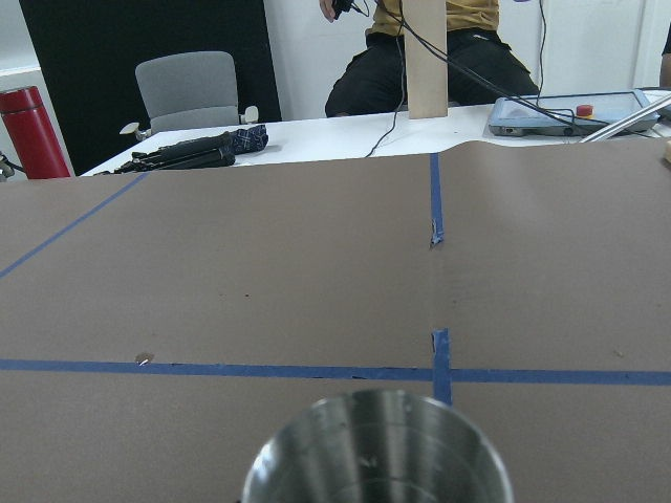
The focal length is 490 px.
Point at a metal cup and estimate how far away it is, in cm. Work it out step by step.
Pixel: (381, 445)
Opposite edges: (263, 446), (492, 446)
Span in the image = 492 - 263 = 229 px
True span ≈ 4.6 cm
Distance = focal length × true span / span in the image = 490 × 4.6 / 229 = 9.8 cm
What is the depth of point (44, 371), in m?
0.322
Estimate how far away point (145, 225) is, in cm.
52.2
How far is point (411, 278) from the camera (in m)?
0.368
